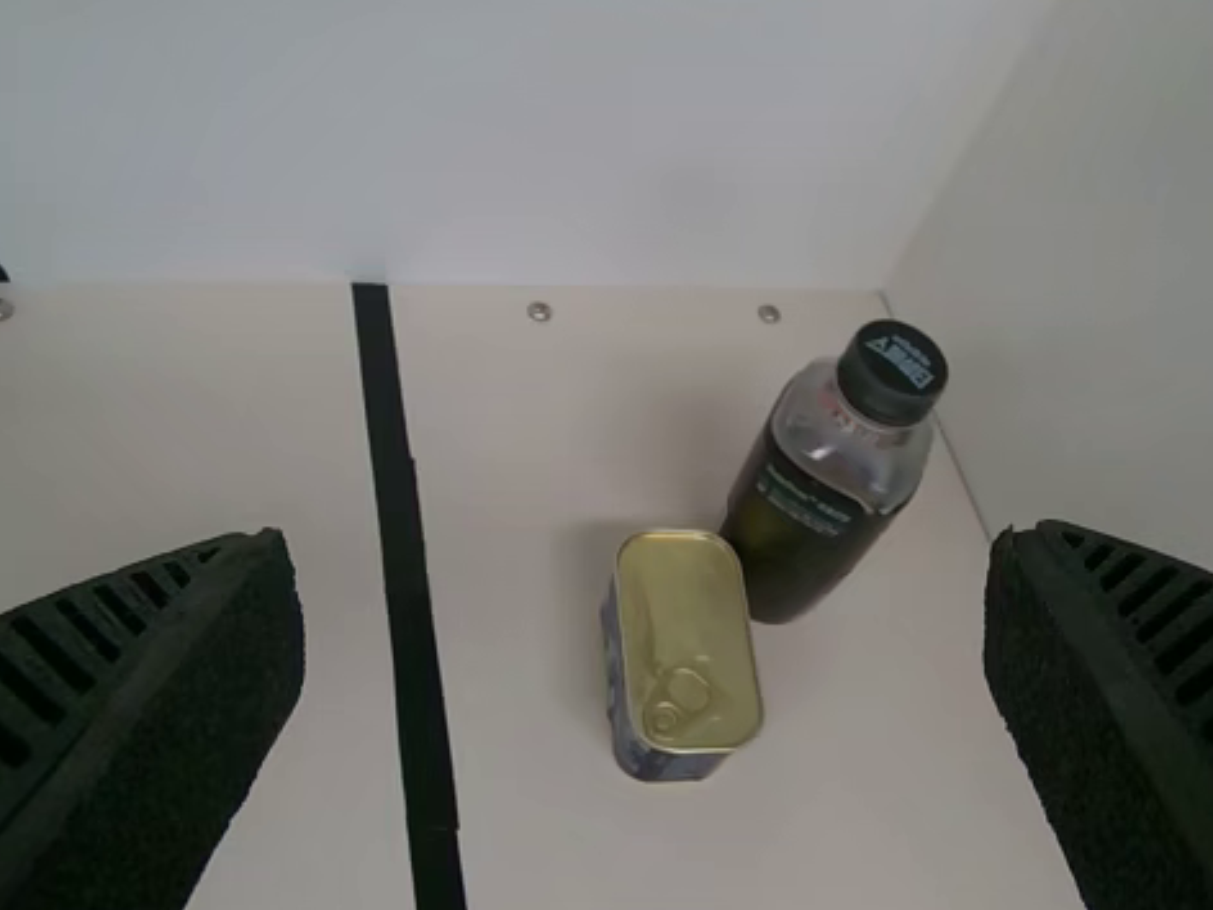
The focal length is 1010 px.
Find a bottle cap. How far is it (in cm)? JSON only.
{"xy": [895, 368], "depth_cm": 37.6}
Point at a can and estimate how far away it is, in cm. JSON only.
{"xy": [682, 690], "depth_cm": 40.9}
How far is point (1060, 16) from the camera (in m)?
0.49
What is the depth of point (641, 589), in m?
0.43
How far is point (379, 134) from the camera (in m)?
0.47
